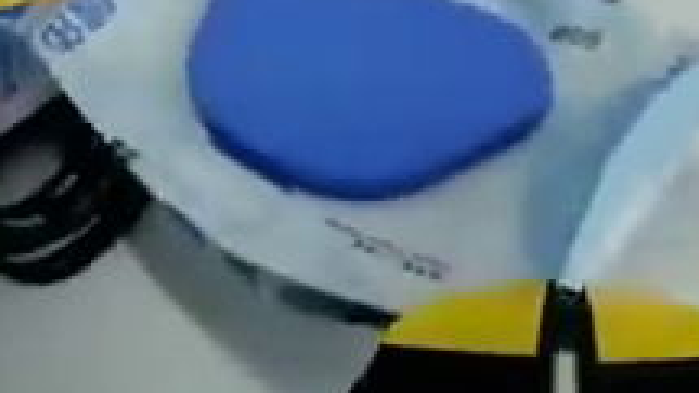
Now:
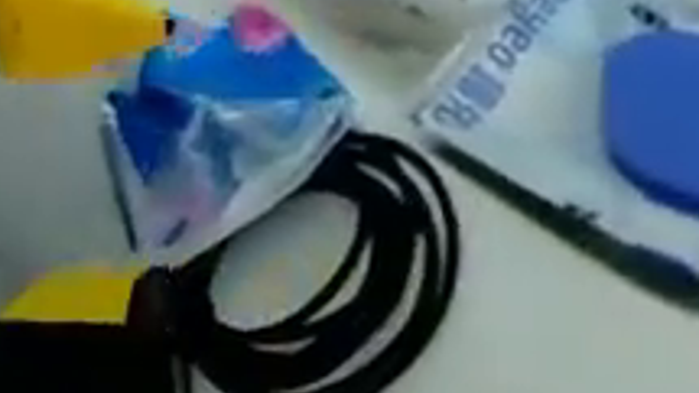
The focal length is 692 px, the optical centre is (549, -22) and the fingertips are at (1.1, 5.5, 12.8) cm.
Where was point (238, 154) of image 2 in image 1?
[16, 66]
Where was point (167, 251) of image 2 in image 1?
out of view
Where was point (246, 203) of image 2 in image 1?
[16, 107]
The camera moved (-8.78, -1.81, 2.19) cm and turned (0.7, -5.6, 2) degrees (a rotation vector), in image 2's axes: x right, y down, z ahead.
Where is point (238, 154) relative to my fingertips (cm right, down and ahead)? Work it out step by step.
Same point in image 1: (16, 66)
Lens distortion: too large to triangulate
Depth ≈ 20.8 cm
Right of the camera ≈ -10.3 cm
Down from the camera ≈ 5.9 cm
From the fingertips = (right, down, depth) - fingertips = (-10.3, 5.9, 20.8) - (1.1, 5.5, 12.8) = (-11.4, 0.4, 8.0) cm
Would the fingertips close on that exact spot? no
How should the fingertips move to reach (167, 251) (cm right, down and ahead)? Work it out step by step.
Same point in image 1: out of view, so can't triangulate
Depth ≈ 19.3 cm
Right of the camera ≈ -12.8 cm
Down from the camera ≈ 9.2 cm
From the fingertips = (right, down, depth) - fingertips = (-12.8, 9.2, 19.3) - (1.1, 5.5, 12.8) = (-13.9, 3.7, 6.5) cm
Would the fingertips close on that exact spot? no
